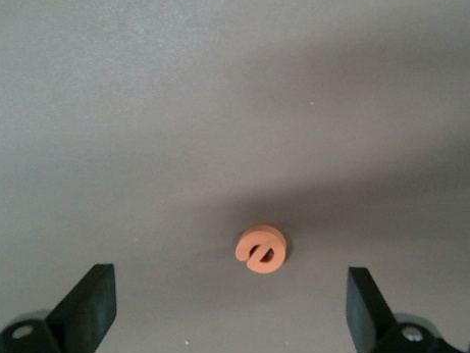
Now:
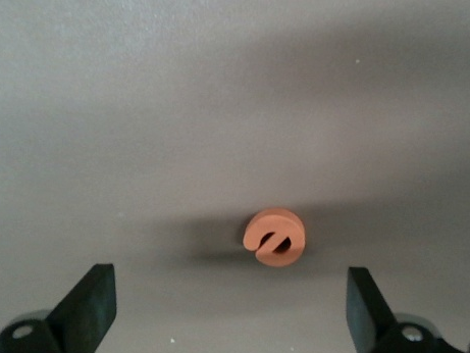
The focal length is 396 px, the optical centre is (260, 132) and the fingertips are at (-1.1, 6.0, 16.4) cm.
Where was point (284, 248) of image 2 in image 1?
[269, 257]
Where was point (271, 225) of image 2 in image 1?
[257, 240]
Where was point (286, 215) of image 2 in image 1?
[270, 231]
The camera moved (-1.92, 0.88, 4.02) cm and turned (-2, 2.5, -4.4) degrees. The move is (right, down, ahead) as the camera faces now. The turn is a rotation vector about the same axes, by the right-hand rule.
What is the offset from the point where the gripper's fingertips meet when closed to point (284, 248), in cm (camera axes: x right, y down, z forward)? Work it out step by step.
In image 1: (269, 257)
Lens distortion: small
Without the rotation = (269, 257) rotated by (2, -2.5, 4.4) degrees = (243, 242)
Disparity in x = 243 - 284 = -41 px
Pixels from centre = 243 - 260 = -17 px
Depth = (focal length * move right - pixels from centre * move ahead) / disparity = (396 * (-1.92) - (-17) * 4.02) / (-41) = (-760.32 - (-68.34)) / (-41) = -691.98 / (-41) = 16.9 cm
Right of the camera = (x - centre x) * depth / focal length = (284 - 260) * 16.9 / 396 = 1.0 cm
Down from the camera = (y - centre y) * depth / focal length = (248 - 132) * 16.9 / 396 = 5.0 cm
Offset = (right, down, depth) - fingertips = (1.0, 5.0, 16.9) - (-1.1, 6.0, 16.4) = (2.1, -1.0, 0.5) cm
Between the fingers? maybe
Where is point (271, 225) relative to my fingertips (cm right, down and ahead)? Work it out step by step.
In image 1: (257, 240)
Lens distortion: small
Without the rotation = (257, 240) rotated by (2, -2.5, 4.4) degrees = (232, 224)
Disparity in x = 232 - 271 = -39 px
Pixels from centre = 232 - 260 = -28 px
Depth = (focal length * move right - pixels from centre * move ahead) / disparity = (396 * (-1.92) - (-28) * 4.02) / (-39) = (-760.32 - (-112.56)) / (-39) = -647.76 / (-39) = 16.6 cm
Right of the camera = (x - centre x) * depth / focal length = (271 - 260) * 16.6 / 396 = 0.5 cm
Down from the camera = (y - centre y) * depth / focal length = (225 - 132) * 16.6 / 396 = 3.9 cm
Offset = (right, down, depth) - fingertips = (0.5, 3.9, 16.6) - (-1.1, 6.0, 16.4) = (1.6, -2.1, 0.2) cm
Between the fingers? no
